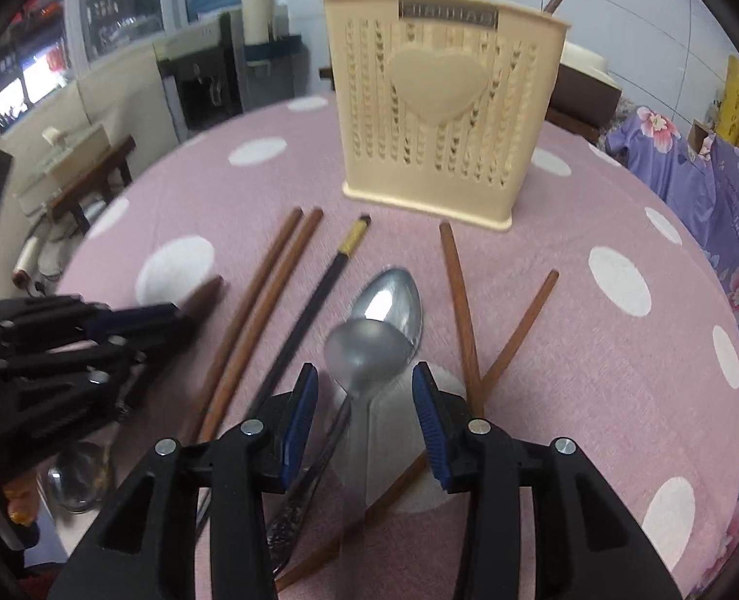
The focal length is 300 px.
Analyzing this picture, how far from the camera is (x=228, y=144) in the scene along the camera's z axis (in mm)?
320

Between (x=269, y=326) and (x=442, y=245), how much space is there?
0.12 metres

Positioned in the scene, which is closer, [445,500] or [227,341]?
[445,500]

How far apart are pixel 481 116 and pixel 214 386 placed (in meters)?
0.21

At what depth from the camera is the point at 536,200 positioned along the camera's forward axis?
22.8cm

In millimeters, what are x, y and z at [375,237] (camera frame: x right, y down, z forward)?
(4, -41, 194)

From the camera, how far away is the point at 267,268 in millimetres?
174

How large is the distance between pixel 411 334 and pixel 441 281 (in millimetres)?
51

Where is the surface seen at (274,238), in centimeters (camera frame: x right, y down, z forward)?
(-6.6, -4.2, 19.5)

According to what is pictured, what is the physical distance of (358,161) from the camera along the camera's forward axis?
198 millimetres

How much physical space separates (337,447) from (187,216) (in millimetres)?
224

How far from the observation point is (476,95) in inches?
5.13

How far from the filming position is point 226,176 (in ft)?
0.85

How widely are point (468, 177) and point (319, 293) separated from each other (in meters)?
0.12

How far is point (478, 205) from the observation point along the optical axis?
193 mm

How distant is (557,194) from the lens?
0.787 feet

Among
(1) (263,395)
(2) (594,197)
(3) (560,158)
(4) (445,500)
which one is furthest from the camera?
(3) (560,158)

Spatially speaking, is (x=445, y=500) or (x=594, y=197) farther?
(x=594, y=197)

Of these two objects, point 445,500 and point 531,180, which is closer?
point 445,500

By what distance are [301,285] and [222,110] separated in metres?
0.92

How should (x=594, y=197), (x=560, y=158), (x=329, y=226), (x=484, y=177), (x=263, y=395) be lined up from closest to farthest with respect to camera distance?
(x=263, y=395) → (x=484, y=177) → (x=329, y=226) → (x=594, y=197) → (x=560, y=158)

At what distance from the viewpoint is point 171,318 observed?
0.13m

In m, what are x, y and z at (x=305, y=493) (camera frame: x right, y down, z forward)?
(-0.026, 0.079, 0.102)
